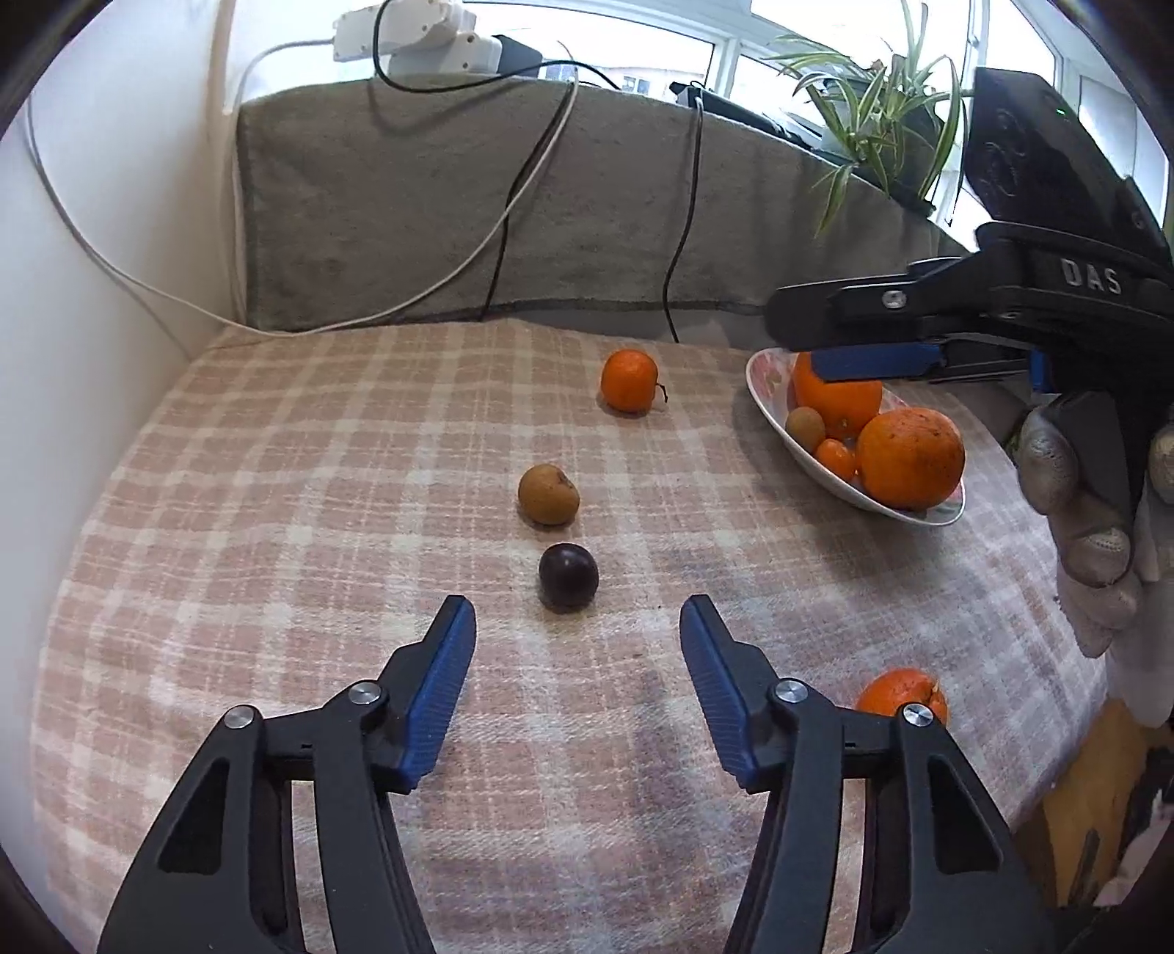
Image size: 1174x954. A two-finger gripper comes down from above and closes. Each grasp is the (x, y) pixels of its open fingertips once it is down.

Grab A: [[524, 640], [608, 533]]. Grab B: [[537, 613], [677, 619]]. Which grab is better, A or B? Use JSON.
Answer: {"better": "A", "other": "slips"}

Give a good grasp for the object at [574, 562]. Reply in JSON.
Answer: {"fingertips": [[511, 564], [623, 591]]}

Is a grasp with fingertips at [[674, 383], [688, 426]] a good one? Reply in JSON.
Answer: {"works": false, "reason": "misses"}

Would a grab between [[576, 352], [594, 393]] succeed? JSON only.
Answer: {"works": false, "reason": "finger_hits_object"}

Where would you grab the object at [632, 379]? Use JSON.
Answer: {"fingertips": [[579, 389], [668, 404]]}

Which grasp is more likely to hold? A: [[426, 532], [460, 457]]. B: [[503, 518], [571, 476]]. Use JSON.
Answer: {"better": "B", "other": "misses"}

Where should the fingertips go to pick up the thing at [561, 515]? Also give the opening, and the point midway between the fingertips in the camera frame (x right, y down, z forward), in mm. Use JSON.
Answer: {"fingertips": [[511, 525], [578, 482]], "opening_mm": 42, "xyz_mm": [-14, 7, 199]}

